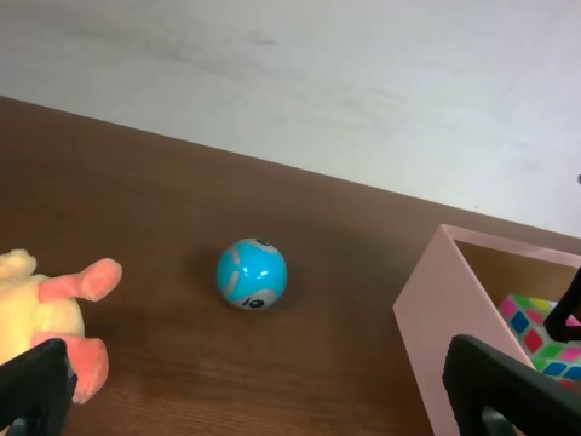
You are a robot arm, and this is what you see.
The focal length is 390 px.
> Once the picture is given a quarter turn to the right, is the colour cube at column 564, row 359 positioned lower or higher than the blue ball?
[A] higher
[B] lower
[B]
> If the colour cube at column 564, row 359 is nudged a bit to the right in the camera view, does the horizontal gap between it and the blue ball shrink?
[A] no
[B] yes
[A]
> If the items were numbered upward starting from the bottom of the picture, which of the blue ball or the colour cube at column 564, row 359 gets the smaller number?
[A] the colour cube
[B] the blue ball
[A]
